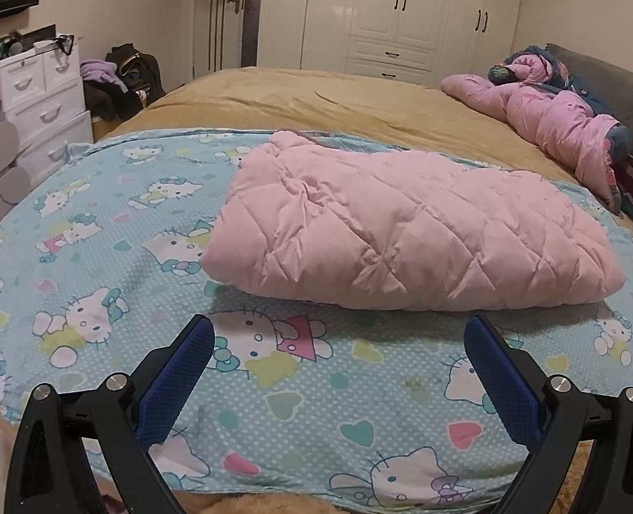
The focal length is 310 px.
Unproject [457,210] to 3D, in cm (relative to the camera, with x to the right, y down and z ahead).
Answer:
(14.8, -4.7, 29.6)

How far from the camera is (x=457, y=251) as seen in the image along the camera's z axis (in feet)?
0.88

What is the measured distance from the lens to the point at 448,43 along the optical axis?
81.50 inches

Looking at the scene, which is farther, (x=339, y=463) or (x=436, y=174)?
(x=436, y=174)

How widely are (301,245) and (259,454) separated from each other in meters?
0.18

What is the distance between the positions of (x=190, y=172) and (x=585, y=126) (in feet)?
3.99

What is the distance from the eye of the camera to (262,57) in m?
2.25

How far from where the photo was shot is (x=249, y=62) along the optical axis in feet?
7.70

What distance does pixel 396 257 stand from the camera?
0.27m

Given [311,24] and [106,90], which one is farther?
[311,24]

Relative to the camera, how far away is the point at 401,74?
2.32 metres

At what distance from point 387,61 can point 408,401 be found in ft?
9.09

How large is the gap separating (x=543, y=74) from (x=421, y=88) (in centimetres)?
74.2

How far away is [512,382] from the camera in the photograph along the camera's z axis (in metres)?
0.07

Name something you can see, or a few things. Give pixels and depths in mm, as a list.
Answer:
- cartoon-cat sheet [88, 276]: 300 mm
- pink quilted coat [408, 236]: 270 mm

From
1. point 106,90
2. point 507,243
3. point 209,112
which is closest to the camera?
point 507,243

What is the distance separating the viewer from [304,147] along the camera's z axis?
1.347 feet

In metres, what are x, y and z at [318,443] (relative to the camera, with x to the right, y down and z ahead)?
(0.000, 0.148, 0.212)
